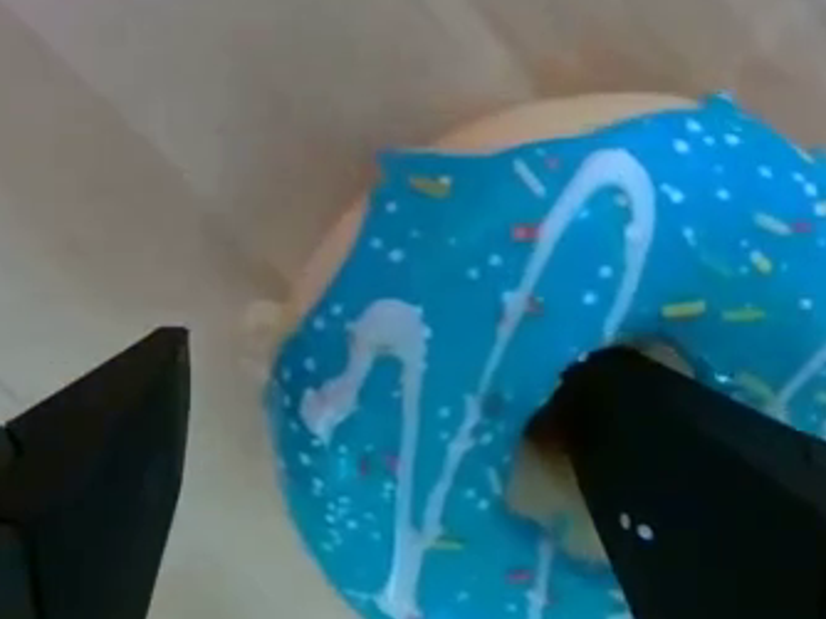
The side of the gripper that the blue-iced donut is on is the right.
The photo places the blue-iced donut at a depth of 8.5 cm.
